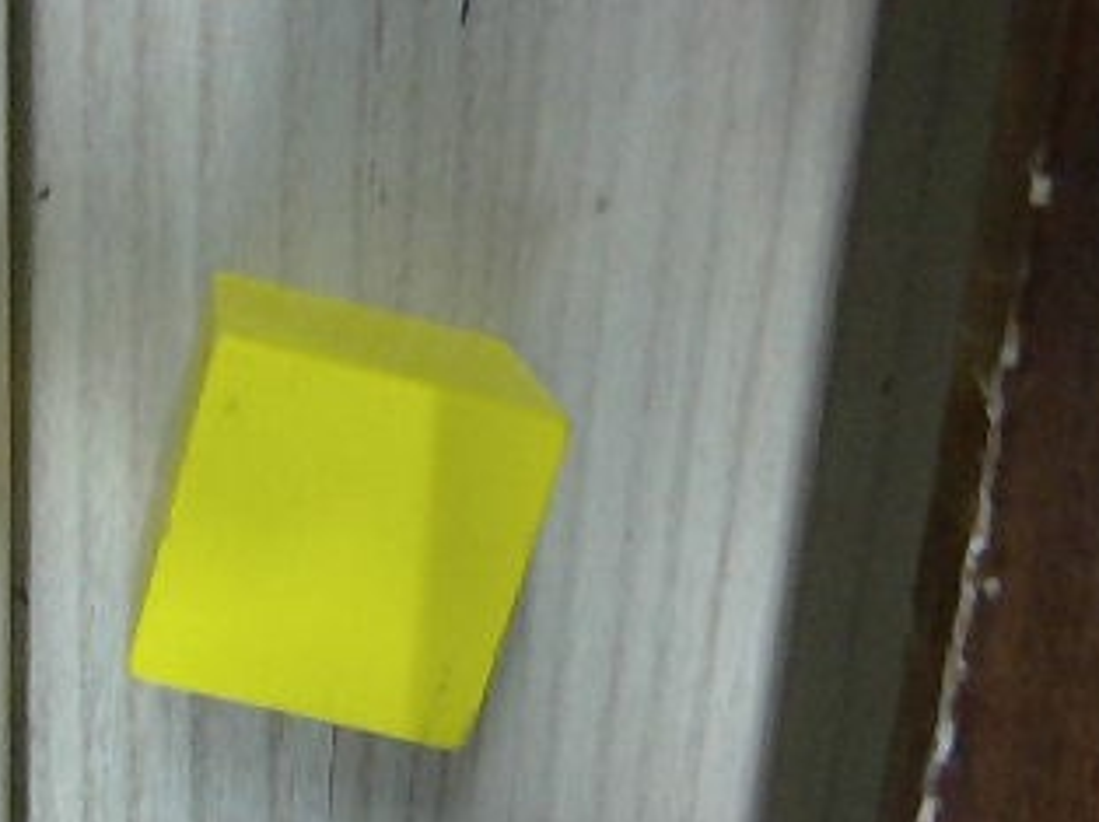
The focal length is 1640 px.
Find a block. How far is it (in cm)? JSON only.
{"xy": [369, 456], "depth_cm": 21.9}
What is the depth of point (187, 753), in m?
0.279
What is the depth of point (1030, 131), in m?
0.180
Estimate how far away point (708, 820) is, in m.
0.290
